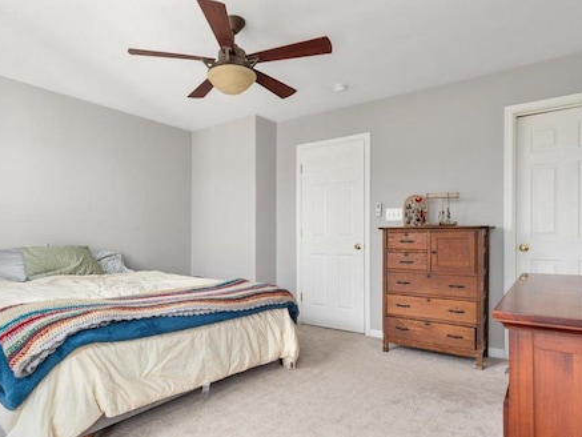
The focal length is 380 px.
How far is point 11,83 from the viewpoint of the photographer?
3332 mm

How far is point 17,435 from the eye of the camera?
4.75ft

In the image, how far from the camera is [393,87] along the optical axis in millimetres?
3885

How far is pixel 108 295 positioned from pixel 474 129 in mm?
3378

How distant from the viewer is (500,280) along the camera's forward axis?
352 centimetres

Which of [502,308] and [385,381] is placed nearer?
[502,308]

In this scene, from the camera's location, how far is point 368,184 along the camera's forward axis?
166 inches

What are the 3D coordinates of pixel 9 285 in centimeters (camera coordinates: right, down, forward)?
(-207, 49, 257)

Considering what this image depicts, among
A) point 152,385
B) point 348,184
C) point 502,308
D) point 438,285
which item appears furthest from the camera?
point 348,184

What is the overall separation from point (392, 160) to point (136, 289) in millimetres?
2803

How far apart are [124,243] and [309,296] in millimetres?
2256

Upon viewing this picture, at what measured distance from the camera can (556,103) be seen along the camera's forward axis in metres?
3.39

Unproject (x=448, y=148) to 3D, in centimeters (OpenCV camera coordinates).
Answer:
(144, -64, 383)

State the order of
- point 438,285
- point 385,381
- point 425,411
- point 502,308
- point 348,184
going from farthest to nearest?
point 348,184
point 438,285
point 385,381
point 425,411
point 502,308

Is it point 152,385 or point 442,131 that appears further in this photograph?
point 442,131

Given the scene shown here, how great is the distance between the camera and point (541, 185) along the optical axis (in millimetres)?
3485

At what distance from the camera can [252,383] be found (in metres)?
2.60

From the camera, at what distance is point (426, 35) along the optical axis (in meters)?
2.96

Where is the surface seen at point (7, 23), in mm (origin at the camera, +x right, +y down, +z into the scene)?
(-1981, -1358, 2537)

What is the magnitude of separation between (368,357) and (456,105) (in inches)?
95.5

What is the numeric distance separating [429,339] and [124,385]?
256 cm

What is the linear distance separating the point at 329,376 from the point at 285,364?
34 centimetres

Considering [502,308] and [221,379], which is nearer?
[502,308]
